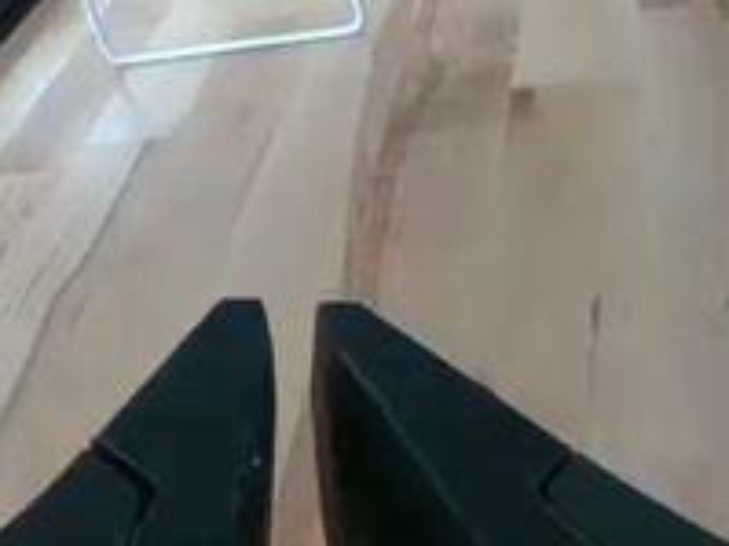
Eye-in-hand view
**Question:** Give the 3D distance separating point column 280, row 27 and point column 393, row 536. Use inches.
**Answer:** 19.1 inches

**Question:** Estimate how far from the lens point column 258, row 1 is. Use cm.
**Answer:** 57.5 centimetres

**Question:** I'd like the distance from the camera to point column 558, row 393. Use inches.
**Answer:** 12.6 inches

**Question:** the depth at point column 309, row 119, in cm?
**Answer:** 47.4 centimetres

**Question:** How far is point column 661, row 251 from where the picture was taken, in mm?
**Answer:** 353 millimetres

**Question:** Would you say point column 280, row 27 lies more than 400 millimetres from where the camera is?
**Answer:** Yes

